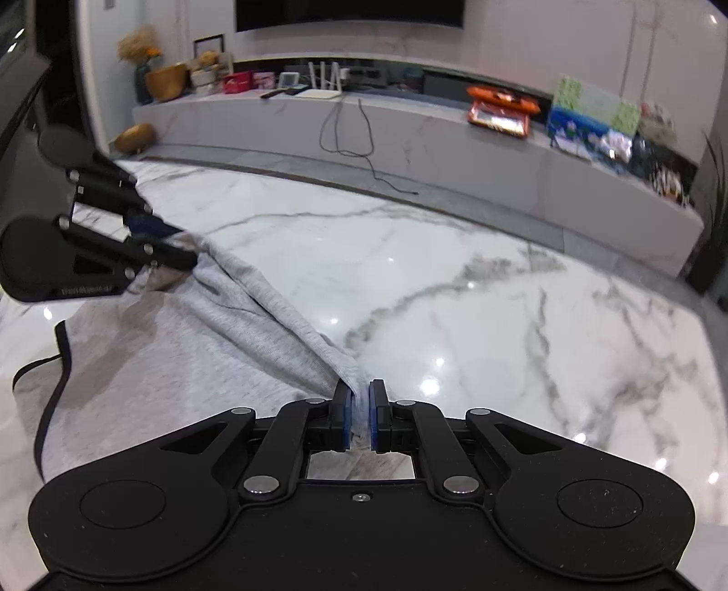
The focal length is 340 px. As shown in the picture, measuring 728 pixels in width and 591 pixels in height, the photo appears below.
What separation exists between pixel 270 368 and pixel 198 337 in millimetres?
60

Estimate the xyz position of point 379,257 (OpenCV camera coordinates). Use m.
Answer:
(0.015, -0.046, 0.325)

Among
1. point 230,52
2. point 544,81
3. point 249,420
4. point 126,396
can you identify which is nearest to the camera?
point 249,420

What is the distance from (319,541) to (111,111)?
2.982m

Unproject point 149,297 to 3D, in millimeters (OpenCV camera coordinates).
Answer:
(-178, -7, 245)

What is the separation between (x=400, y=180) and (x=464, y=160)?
0.290 m

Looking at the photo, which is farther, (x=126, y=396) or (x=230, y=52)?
(x=230, y=52)

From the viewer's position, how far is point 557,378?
0.231 metres

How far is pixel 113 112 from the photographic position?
1761mm

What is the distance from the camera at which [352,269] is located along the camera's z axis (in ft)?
1.022

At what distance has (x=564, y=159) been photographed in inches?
39.61

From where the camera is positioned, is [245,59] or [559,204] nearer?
[559,204]

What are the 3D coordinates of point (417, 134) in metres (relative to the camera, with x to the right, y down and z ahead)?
(0.216, -0.680, 1.222)

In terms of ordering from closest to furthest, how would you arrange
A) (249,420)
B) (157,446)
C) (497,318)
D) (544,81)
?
(157,446) < (249,420) < (497,318) < (544,81)

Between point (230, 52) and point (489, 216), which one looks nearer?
point (489, 216)

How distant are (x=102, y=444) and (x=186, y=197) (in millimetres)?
369

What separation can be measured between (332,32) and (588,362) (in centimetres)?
173.9

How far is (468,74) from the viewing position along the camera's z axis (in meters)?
1.176

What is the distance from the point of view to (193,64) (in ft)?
5.233

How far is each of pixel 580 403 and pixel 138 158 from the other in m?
2.466

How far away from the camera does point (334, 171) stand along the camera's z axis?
1.411 metres

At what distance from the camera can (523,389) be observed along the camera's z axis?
224 millimetres

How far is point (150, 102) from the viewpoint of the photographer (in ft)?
5.814
